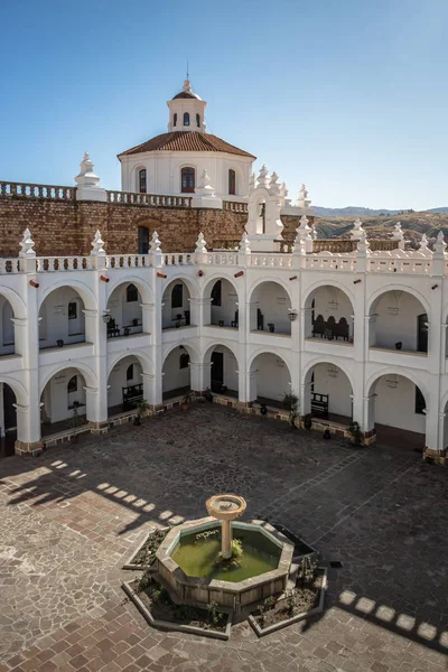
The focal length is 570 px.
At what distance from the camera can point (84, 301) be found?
23.3m

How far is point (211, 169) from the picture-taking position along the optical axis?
32344mm

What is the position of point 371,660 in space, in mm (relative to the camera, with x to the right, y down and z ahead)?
(2772, 6103, 10812)

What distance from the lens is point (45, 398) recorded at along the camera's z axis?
25.0 m

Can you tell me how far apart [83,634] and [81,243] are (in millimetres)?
16835

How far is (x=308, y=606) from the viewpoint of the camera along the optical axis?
1232 cm

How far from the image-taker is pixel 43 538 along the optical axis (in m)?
15.2

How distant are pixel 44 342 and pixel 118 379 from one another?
4.43m

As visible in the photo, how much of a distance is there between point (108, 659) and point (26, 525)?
6.09 meters

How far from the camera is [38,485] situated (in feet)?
61.0

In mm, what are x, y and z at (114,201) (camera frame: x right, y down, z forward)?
(-4916, -6076, 25859)

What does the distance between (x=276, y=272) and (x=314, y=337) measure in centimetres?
326

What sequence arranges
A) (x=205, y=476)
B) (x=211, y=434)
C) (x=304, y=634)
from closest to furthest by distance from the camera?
(x=304, y=634)
(x=205, y=476)
(x=211, y=434)

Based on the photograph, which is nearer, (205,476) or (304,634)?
(304,634)

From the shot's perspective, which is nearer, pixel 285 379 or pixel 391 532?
pixel 391 532

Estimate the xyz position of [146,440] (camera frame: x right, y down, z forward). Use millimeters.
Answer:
(-3108, 4182, 22938)

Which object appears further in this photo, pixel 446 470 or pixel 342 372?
pixel 342 372

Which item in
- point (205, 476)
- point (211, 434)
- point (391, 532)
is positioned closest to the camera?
point (391, 532)

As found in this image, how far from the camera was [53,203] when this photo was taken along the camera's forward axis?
23.6 meters

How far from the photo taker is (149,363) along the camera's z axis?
25.8 metres

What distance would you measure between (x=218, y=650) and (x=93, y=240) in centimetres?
1733

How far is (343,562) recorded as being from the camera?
14.1m

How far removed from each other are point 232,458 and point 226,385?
30.5ft
